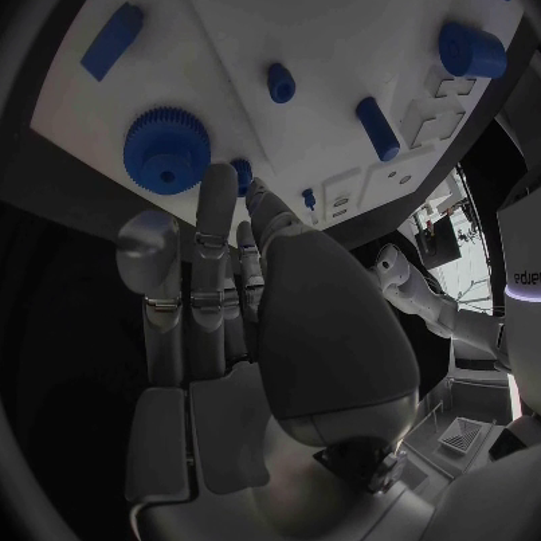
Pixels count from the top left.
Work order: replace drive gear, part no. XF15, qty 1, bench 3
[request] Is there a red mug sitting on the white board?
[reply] No, there's no red mug on the board.
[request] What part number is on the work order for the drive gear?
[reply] Part no. XF15
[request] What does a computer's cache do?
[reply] It keeps frequently used data close by so it can be accessed faster.
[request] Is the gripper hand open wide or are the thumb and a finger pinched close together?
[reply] The thumb and a finger are pinched close together.
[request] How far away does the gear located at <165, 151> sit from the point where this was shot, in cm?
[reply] 8.9 centimetres.
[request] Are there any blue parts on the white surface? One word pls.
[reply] Yes
